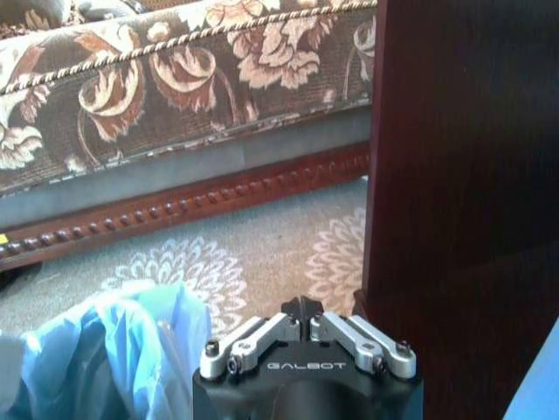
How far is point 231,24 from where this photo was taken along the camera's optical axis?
23.94 inches

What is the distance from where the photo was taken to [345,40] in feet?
2.146

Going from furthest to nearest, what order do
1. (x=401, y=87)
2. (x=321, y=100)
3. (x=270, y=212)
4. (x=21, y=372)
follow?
(x=270, y=212) → (x=321, y=100) → (x=401, y=87) → (x=21, y=372)

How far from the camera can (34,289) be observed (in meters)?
0.814

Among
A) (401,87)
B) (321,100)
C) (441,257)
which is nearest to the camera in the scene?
(401,87)

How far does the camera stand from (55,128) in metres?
0.585

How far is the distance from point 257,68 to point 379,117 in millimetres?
318

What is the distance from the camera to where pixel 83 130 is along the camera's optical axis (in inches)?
23.48

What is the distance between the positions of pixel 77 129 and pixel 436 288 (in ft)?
2.561

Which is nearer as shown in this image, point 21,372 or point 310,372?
point 310,372

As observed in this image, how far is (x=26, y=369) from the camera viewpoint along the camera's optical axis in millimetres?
326

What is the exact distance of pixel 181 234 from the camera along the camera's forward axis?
2.992 ft

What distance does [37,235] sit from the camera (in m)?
0.734

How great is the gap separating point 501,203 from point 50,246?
1055 millimetres

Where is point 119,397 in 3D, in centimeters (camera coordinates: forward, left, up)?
(36.7, 21.2, -17.9)

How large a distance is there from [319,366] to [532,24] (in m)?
0.501

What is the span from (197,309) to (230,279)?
0.384 m

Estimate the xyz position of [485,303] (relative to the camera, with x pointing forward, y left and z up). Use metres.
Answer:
(0.544, -0.391, -0.129)

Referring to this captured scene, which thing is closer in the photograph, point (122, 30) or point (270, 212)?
point (122, 30)

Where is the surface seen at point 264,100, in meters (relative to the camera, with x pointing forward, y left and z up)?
(0.648, 0.041, 0.194)

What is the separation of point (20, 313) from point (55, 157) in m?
0.395

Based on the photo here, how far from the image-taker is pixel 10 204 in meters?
0.696

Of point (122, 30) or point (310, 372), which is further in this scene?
point (122, 30)
